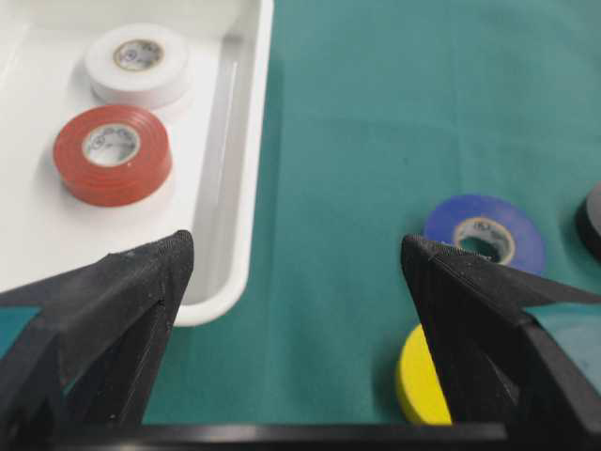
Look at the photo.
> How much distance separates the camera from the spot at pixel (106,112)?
16.1 inches
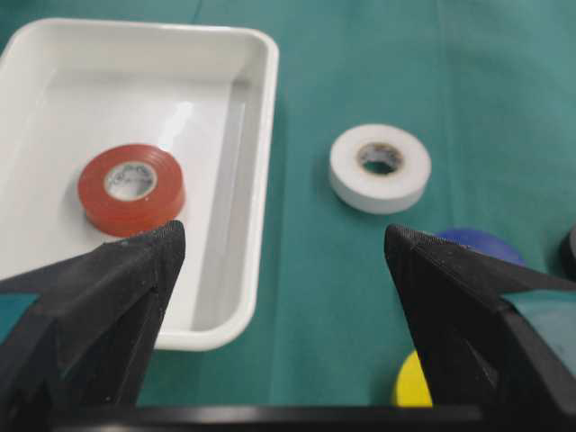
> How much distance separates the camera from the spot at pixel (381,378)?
13.7 inches
